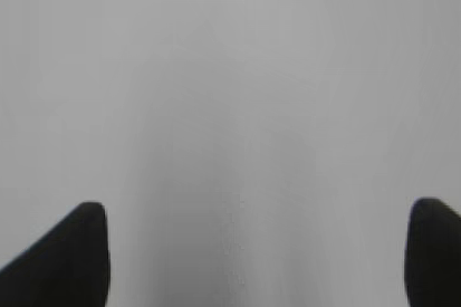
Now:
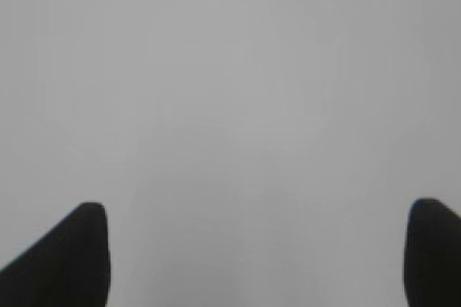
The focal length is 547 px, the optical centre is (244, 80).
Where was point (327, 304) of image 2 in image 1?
[333, 282]
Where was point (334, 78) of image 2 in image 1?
[342, 28]
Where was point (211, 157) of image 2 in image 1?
[211, 120]
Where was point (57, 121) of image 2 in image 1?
[46, 76]
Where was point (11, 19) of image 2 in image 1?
out of view
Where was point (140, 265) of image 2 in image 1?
[141, 239]
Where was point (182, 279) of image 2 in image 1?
[185, 255]
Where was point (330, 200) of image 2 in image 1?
[337, 169]
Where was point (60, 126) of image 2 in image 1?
[50, 83]
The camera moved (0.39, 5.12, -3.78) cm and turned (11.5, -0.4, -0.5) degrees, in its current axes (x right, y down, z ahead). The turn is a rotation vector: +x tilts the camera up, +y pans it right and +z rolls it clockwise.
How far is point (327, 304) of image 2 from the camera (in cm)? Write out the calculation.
Match in image 1: (333, 282)
Lens distortion: small
Corrected for the turn = (333, 282) rotated by (-11.5, 0.4, 0.5) degrees = (344, 420)
Disparity in y = 420 − 304 = 116 px
Pixels from centre = 420 − 80 = 340 px
Depth = (focal length × move down − pixels from centre × move ahead) / disparity = (547 × 5.12 − 340 × (-3.78)) / 116 = (2800.64 − (-1285.2)) / 116 = 4085.84 / 116 = 35.2 cm
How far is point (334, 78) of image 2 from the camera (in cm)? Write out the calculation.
Match in image 1: (342, 28)
Lens distortion: small
Corrected for the turn = (342, 28) rotated by (-11.5, 0.4, 0.5) degrees = (346, 139)
Disparity in y = 139 − 78 = 61 px
Pixels from centre = 139 − 80 = 59 px
Depth = (focal length × move down − pixels from centre × move ahead) / disparity = (547 × 5.12 − 59 × (-3.78)) / 61 = (2800.64 − (-223.02)) / 61 = 3023.66 / 61 = 49.6 cm
